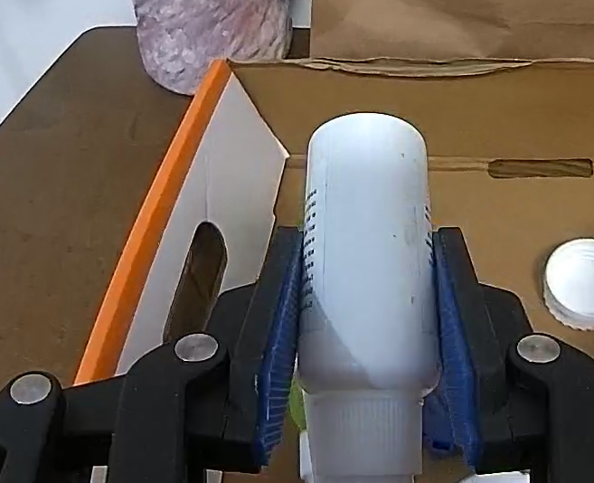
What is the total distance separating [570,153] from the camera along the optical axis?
264mm

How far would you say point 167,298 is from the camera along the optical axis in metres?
0.193

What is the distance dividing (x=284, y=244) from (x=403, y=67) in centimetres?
15.9

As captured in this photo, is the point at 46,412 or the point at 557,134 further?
the point at 557,134

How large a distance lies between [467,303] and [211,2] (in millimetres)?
269

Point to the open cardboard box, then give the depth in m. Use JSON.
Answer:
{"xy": [551, 104], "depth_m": 0.242}

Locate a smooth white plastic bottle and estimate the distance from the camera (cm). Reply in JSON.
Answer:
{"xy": [366, 249], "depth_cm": 10.6}

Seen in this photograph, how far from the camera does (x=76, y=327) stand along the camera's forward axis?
9.91 inches

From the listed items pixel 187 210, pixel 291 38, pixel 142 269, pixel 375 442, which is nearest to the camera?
pixel 375 442

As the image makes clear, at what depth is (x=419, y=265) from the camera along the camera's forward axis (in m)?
0.106

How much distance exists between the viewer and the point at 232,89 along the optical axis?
0.252 meters

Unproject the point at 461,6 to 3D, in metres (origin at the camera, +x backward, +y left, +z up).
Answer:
(-0.292, -0.095, 0.134)

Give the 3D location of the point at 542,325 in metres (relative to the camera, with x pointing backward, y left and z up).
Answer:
(-0.220, -0.102, -0.040)

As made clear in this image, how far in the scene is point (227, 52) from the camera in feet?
1.064

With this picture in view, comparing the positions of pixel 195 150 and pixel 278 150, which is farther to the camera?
pixel 278 150

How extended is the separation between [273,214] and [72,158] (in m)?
0.145

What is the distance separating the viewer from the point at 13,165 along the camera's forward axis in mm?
332

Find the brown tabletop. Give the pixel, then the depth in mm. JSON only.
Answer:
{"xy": [9, 213], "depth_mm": 304}

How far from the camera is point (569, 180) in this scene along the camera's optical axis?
26.5 cm

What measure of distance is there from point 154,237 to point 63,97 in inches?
9.49
